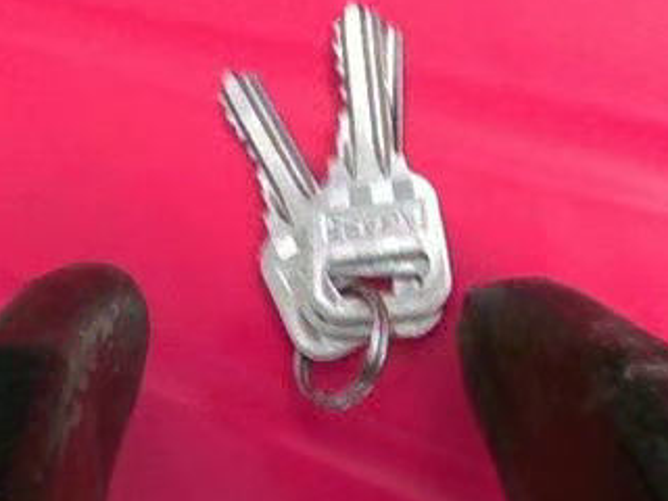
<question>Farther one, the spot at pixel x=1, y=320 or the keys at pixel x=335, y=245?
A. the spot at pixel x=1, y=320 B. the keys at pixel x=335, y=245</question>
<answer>B</answer>
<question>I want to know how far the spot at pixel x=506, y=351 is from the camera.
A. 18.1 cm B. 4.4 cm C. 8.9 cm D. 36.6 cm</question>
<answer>C</answer>
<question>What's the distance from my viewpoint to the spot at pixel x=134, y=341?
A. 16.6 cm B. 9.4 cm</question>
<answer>B</answer>
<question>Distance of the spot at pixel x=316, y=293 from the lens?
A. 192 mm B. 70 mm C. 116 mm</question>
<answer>C</answer>
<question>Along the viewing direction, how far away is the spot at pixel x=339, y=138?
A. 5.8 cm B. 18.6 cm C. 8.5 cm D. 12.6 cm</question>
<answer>D</answer>
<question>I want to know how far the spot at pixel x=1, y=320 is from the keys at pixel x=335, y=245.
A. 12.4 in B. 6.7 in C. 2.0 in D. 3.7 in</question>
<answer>C</answer>
